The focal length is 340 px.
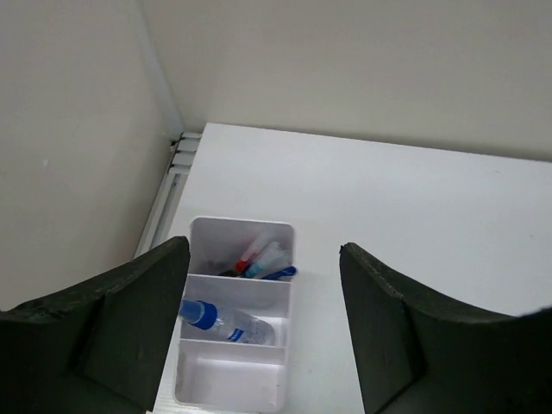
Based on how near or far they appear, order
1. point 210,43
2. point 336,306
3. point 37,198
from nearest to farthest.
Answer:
point 37,198 → point 336,306 → point 210,43

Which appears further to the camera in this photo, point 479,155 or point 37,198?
point 479,155

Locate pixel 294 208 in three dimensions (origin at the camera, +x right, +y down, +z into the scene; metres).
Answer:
(0.026, -0.002, 0.471)

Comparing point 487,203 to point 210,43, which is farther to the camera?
point 487,203

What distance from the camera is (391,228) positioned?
1.504ft

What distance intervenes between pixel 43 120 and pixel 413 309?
326mm

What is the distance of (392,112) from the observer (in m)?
0.496

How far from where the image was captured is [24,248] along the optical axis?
0.279 m

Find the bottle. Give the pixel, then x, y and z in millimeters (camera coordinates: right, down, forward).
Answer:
(225,321), at (-45, 100, 303)

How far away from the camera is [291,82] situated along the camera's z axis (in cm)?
47.6

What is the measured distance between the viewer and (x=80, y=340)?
0.232 ft

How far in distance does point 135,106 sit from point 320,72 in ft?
0.821

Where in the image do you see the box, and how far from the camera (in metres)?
[241,227], 0.311 metres

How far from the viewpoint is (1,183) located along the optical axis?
0.250 metres

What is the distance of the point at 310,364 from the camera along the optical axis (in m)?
0.363

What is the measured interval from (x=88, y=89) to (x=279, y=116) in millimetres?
273

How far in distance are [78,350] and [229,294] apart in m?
0.261

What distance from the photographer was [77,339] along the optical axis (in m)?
0.070

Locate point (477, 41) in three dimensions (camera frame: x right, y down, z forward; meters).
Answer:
(0.237, -0.198, 0.394)
